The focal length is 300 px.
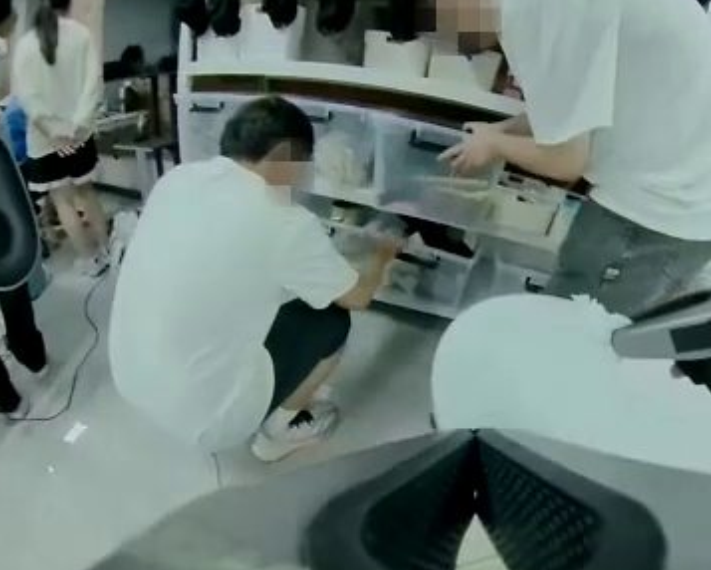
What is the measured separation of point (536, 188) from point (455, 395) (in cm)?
109.0

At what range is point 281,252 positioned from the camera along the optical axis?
641mm

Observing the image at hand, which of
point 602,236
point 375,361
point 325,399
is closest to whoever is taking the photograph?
point 602,236

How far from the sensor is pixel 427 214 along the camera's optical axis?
3.447ft

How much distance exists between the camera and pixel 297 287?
0.697 metres

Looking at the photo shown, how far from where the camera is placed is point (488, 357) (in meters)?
0.397

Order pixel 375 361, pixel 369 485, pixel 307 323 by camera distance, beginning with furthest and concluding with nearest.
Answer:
pixel 375 361 → pixel 307 323 → pixel 369 485

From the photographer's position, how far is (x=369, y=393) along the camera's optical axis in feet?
3.642

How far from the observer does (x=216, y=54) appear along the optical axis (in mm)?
1110

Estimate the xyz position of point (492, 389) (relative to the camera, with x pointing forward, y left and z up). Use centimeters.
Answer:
(35.1, -17.0, -14.0)

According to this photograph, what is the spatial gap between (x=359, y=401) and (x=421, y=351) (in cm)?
34.1

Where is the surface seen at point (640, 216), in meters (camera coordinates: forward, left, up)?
(0.366, -0.492, 0.126)

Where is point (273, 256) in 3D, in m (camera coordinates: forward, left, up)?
(0.632, 0.165, 0.057)

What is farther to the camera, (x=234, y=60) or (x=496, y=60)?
(x=234, y=60)

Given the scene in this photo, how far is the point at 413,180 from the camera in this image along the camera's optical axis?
100.6cm

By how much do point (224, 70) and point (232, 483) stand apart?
56.56 inches

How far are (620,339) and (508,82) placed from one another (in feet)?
3.448

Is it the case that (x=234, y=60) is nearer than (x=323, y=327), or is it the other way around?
(x=323, y=327)

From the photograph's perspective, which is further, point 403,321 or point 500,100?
point 403,321

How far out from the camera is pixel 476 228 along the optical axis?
3.287 feet

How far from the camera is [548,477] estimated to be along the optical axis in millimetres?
59

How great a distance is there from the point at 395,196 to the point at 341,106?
364 millimetres

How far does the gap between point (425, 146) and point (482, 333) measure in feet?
2.272
